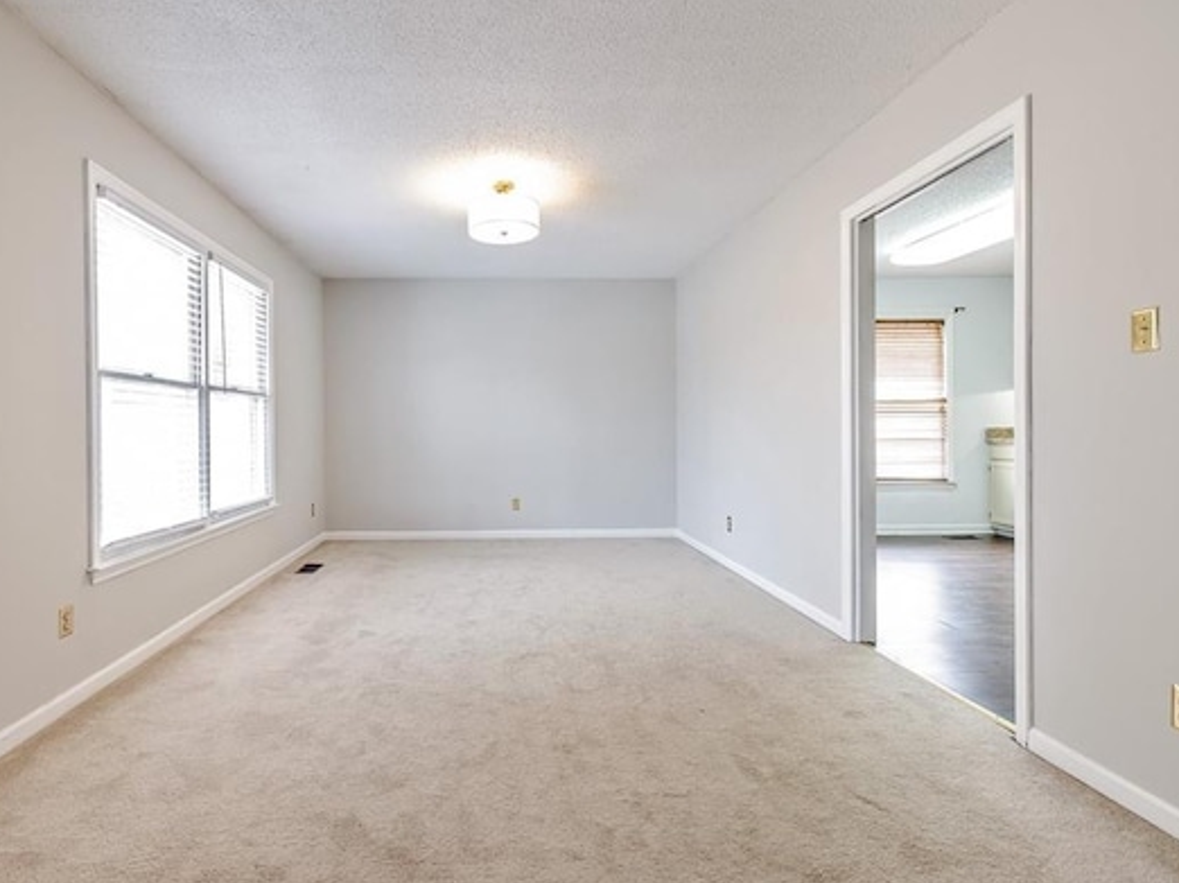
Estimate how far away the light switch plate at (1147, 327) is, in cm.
168.7
